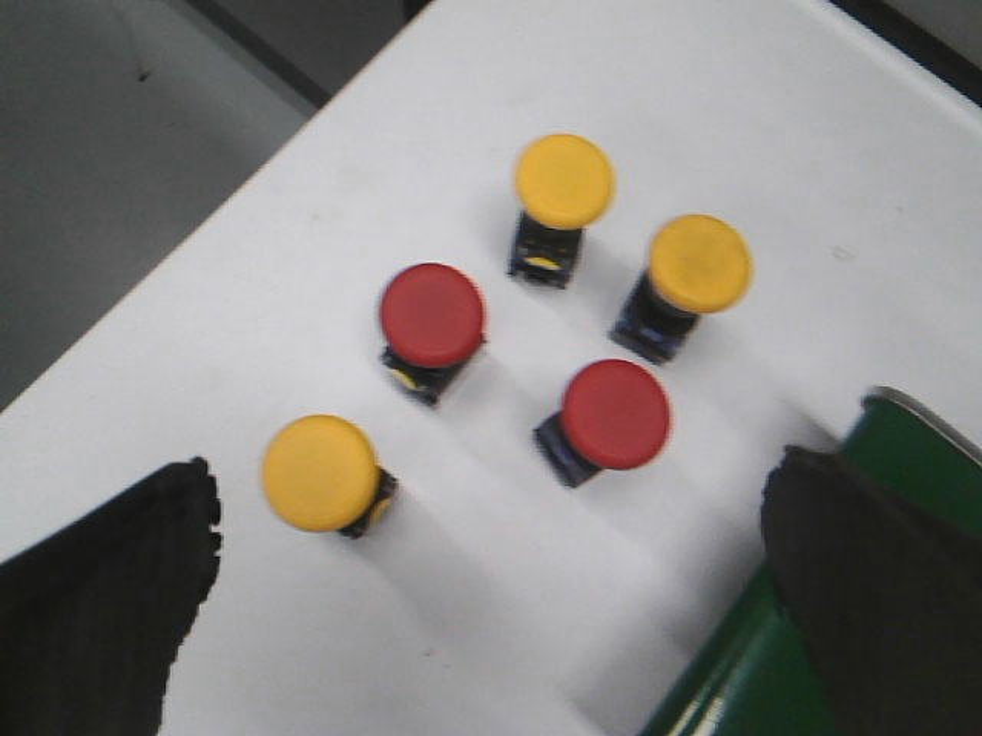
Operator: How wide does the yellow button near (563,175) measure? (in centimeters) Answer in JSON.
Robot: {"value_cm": 3.6}
